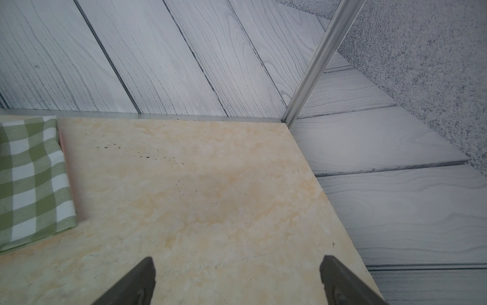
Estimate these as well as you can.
Right now, the cloth located at [38, 213] is 30.8 cm from the gripper tips.
